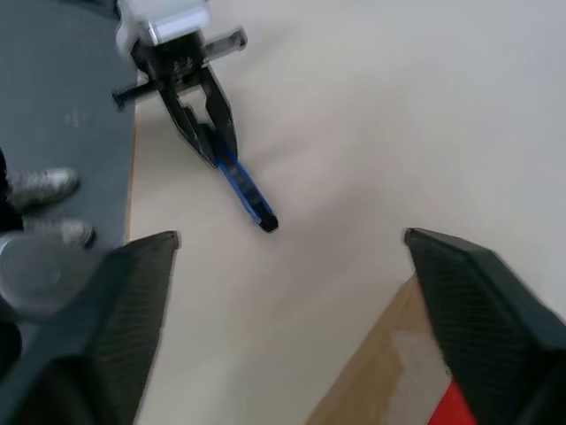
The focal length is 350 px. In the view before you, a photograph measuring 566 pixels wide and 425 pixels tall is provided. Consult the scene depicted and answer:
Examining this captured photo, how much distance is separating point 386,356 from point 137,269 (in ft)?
0.437

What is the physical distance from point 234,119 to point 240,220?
0.328ft

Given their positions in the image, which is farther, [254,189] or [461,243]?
[254,189]

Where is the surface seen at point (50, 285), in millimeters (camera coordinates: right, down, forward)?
(-232, 75, 355)

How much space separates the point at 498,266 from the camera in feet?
0.229

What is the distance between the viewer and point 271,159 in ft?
0.912

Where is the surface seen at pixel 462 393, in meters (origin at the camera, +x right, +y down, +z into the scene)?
(0.040, 0.038, 0.073)

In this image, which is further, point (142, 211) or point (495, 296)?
point (142, 211)

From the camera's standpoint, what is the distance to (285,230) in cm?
24.6

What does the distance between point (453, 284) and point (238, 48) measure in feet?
0.883

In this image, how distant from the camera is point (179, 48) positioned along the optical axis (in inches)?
9.50

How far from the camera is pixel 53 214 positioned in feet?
3.404

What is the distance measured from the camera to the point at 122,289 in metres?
0.064

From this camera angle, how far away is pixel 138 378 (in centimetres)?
7.1

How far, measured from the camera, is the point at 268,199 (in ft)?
0.848

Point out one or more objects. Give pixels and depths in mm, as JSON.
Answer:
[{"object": "box", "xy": [380, 381], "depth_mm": 156}]

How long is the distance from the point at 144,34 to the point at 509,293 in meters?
0.239
